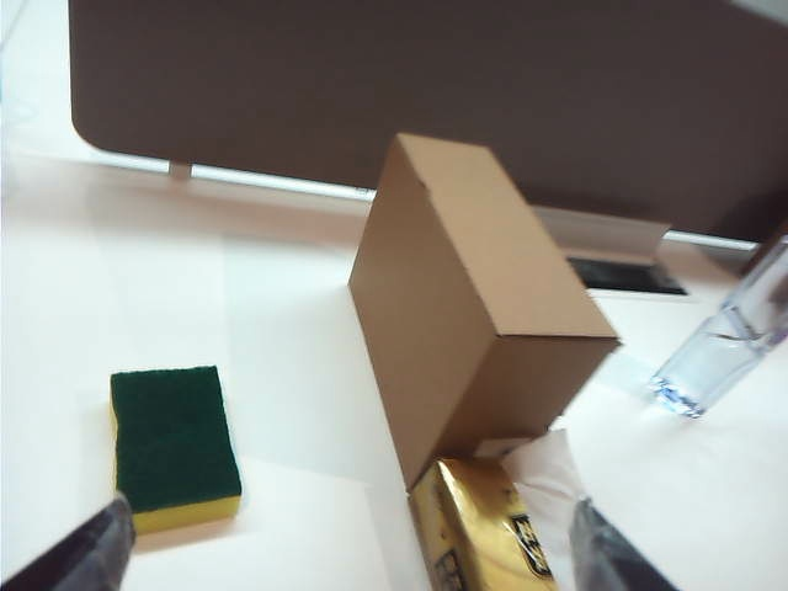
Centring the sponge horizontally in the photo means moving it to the right.
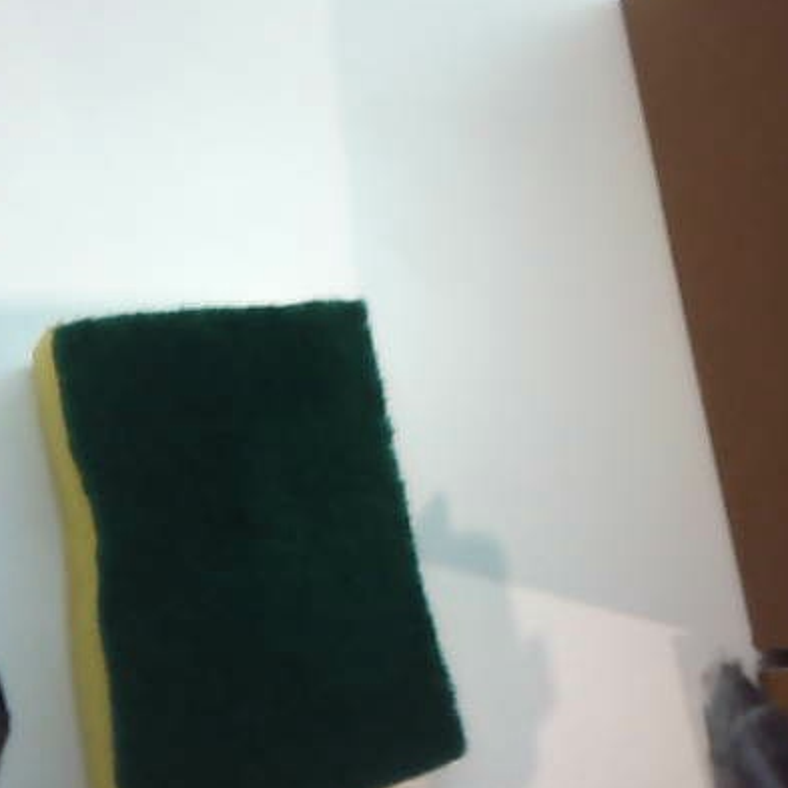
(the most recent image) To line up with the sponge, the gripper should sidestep left.
